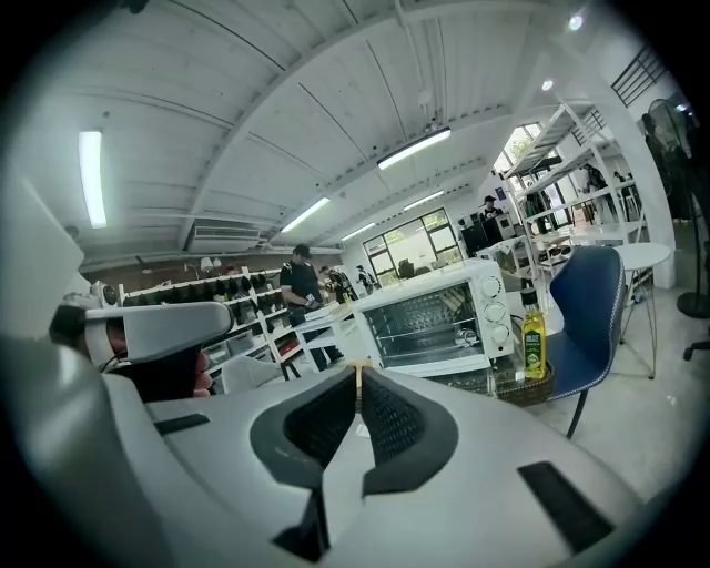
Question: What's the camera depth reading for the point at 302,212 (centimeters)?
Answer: 283 cm

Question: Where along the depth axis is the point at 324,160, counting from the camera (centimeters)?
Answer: 219 cm

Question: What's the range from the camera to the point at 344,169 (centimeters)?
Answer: 255 cm

